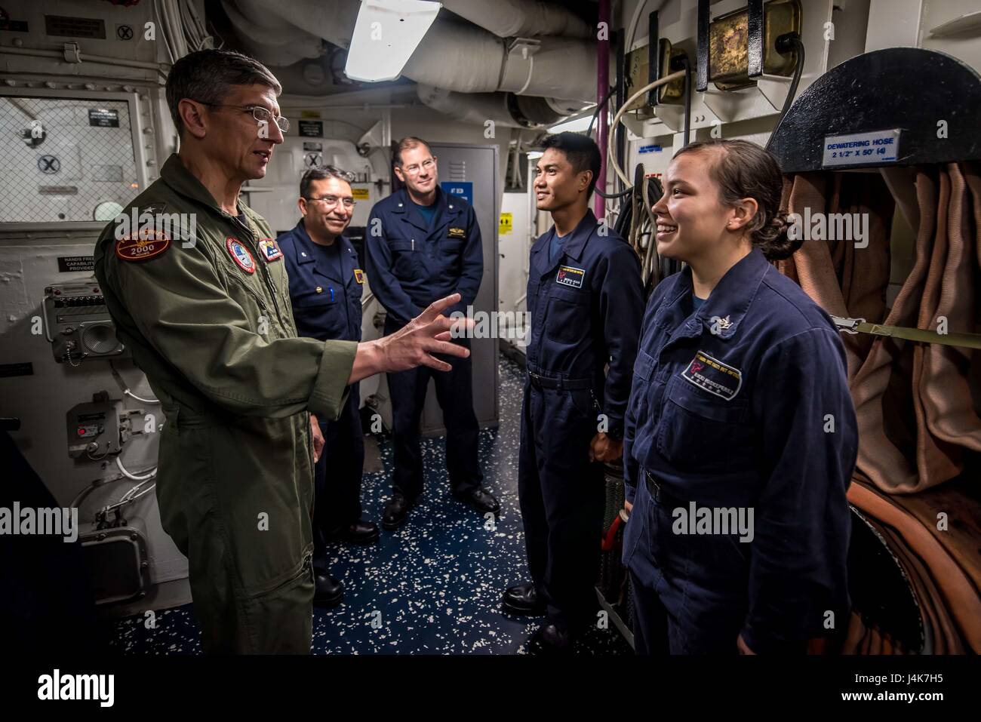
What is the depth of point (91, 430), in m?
2.59
